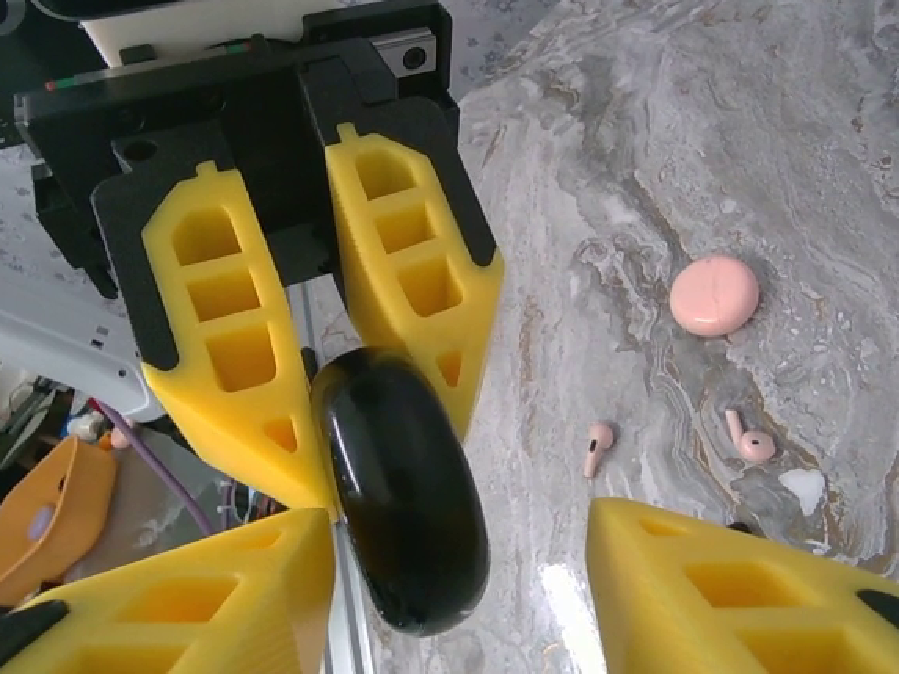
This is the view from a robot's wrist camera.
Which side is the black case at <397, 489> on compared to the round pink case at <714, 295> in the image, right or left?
Left.
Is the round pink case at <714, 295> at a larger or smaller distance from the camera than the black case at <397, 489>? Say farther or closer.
Farther.
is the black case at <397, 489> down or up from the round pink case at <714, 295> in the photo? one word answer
Down.
